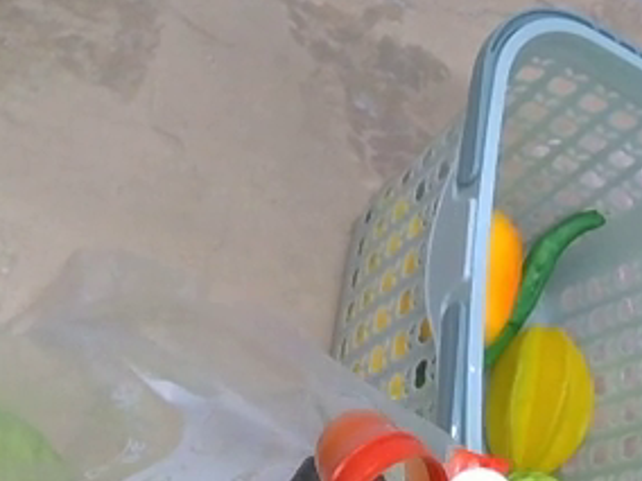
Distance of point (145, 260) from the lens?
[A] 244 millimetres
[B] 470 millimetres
B
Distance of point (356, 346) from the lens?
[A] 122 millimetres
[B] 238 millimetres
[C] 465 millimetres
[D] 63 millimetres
C
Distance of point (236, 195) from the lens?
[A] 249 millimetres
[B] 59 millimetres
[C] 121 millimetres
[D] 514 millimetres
D
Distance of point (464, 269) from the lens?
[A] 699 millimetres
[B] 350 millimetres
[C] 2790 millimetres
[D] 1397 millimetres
B
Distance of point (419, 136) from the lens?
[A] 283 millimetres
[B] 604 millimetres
B
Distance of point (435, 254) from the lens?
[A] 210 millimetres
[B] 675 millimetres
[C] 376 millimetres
C
